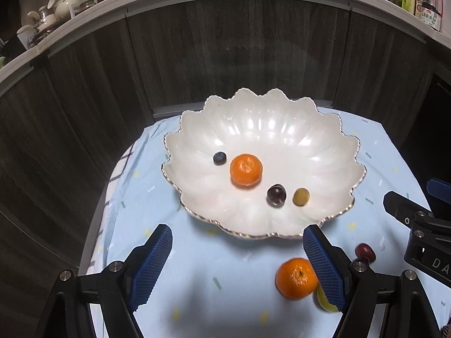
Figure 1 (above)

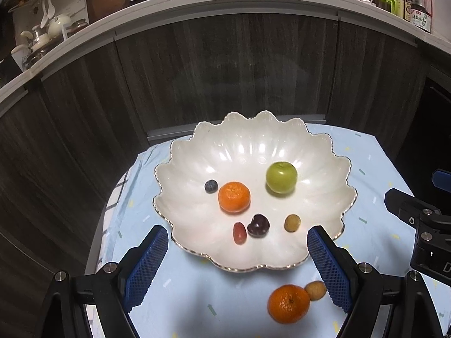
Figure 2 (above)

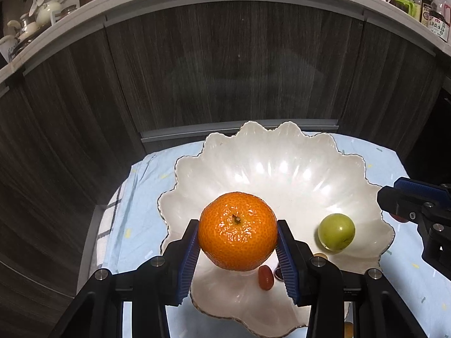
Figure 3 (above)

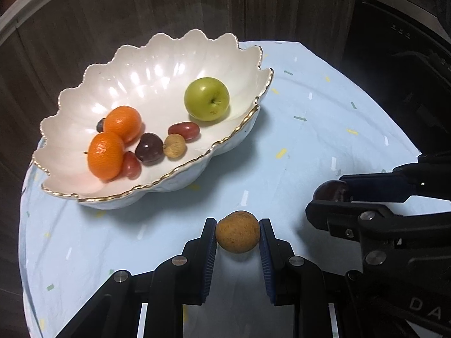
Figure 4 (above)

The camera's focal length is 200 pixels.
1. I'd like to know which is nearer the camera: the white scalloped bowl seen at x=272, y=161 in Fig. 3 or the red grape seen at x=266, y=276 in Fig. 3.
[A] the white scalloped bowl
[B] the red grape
[B]
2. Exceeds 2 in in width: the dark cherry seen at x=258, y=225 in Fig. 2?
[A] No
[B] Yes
[A]
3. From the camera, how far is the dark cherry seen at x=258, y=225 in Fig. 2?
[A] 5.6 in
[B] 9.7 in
[B]
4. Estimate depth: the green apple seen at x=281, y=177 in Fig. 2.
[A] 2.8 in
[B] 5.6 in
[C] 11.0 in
[C]
